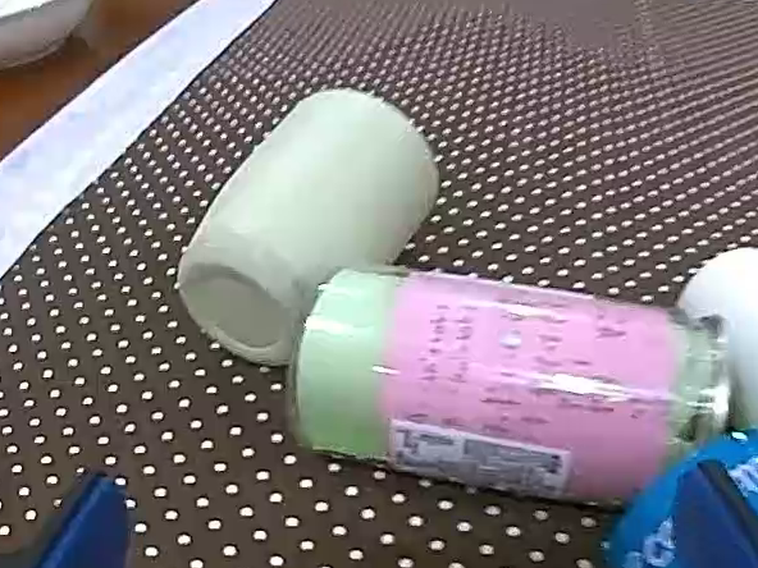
If the arm swaps the places of the pink-and-green wrapped roll located at (x=506, y=390) and the blue tape roll located at (x=651, y=567), which way does the blue tape roll located at (x=651, y=567) travel in the image, right or left?
Answer:
left
To swap the pale green cup located at (x=314, y=218) and the pink-and-green wrapped roll located at (x=506, y=390), which way should someone at the camera slide the pink-and-green wrapped roll located at (x=506, y=390), left or right?
Answer:
left
If the gripper always grabs whichever remaining object is closest to the camera, would it grab the pale green cup located at (x=314, y=218) later than the blue tape roll located at (x=651, y=567)?
Answer:
yes
If you ran np.flipud on the photo, which side would the blue tape roll located at (x=651, y=567) appear on, right or left?
Answer:
right
A horizontal line sweeps up the photo from the bottom edge. Which of the blue tape roll located at (x=651, y=567) or the pale green cup located at (x=314, y=218) does it touch first?
Answer:
the blue tape roll
